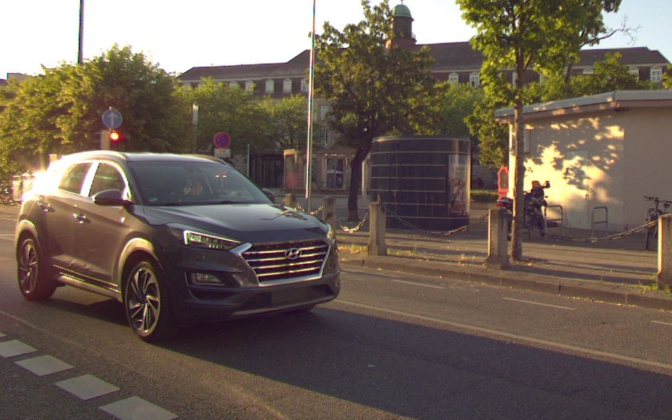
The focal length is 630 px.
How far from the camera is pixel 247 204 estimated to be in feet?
21.2

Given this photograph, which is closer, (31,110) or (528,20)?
(528,20)

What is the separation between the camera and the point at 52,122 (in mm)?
30488

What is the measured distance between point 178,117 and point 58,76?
6788 millimetres

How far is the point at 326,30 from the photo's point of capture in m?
22.1

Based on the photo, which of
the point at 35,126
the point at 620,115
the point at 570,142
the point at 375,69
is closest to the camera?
the point at 620,115

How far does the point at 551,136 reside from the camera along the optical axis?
20.3m

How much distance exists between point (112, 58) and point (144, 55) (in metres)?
1.41

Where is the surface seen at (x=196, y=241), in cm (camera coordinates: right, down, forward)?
(-112, 24, 530)

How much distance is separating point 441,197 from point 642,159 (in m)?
5.90

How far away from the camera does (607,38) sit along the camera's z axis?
25.7 m

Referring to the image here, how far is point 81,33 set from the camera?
102 feet

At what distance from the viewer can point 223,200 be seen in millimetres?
6326

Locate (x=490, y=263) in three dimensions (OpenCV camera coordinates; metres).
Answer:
(2.60, 0.88, 10.52)

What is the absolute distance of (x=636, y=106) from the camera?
16964 mm

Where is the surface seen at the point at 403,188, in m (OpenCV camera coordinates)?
(1.95, -0.60, 18.20)

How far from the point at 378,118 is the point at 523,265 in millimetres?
14666

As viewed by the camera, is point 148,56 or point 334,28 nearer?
point 334,28

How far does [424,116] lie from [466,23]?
42.1 ft

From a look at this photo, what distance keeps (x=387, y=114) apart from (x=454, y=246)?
888cm

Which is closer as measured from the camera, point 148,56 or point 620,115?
point 620,115

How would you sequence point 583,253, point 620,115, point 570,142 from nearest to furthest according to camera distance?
point 583,253, point 620,115, point 570,142

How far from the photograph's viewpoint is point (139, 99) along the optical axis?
29266mm
